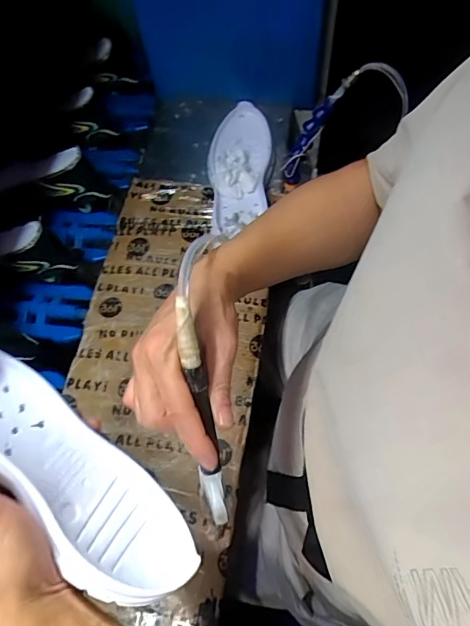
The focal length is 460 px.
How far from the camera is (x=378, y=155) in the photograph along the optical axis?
427mm

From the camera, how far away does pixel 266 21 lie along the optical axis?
1.871 ft

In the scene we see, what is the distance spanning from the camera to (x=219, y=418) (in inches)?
12.81

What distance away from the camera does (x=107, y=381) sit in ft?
1.971

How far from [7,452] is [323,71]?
0.724 metres

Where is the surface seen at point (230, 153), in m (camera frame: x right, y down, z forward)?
(-0.007, -0.253, 0.727)

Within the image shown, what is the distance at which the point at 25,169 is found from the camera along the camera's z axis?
72.7 centimetres

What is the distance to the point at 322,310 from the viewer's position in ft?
2.249

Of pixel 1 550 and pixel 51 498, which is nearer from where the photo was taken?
pixel 1 550

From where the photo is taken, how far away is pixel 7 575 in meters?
0.278

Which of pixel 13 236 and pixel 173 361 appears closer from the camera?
pixel 173 361

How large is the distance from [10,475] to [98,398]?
28.3 centimetres

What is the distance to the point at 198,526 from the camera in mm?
522

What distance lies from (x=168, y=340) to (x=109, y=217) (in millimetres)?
519

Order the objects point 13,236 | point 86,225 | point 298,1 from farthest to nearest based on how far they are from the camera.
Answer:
point 86,225
point 13,236
point 298,1

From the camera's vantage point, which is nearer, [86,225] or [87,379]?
[87,379]

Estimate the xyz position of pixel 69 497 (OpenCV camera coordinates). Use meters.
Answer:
(-0.122, 0.136, 0.338)

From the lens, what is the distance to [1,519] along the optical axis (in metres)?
0.287

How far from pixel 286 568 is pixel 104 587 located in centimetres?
29.7

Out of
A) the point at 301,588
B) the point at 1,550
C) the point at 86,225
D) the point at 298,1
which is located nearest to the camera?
the point at 1,550

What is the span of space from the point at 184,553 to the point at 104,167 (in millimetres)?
670

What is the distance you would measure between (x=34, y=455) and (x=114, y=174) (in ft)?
1.906

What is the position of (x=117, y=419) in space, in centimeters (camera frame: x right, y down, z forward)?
(-14.8, 13.4, 57.8)
